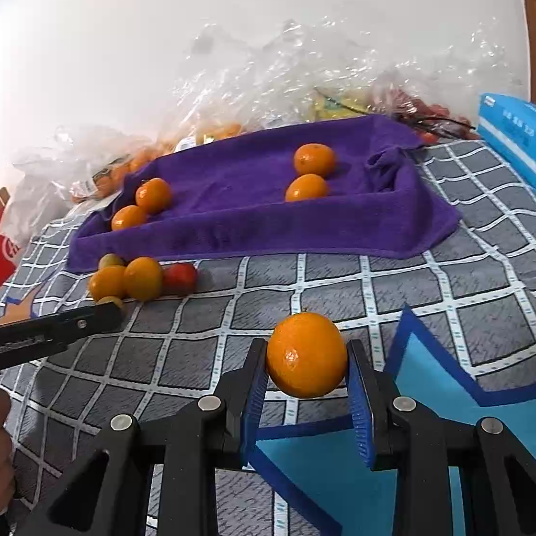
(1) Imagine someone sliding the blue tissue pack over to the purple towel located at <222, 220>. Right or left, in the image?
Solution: Left
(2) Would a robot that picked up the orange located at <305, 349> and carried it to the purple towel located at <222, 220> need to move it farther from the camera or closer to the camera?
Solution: Farther
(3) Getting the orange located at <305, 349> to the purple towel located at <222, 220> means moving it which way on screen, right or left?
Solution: Left
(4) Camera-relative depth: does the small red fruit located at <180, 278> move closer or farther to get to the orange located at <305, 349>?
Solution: Closer
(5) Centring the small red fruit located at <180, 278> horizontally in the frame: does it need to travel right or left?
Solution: Right
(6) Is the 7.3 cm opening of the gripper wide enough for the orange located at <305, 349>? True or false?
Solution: True
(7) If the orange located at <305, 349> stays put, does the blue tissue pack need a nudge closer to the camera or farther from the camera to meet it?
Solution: Closer
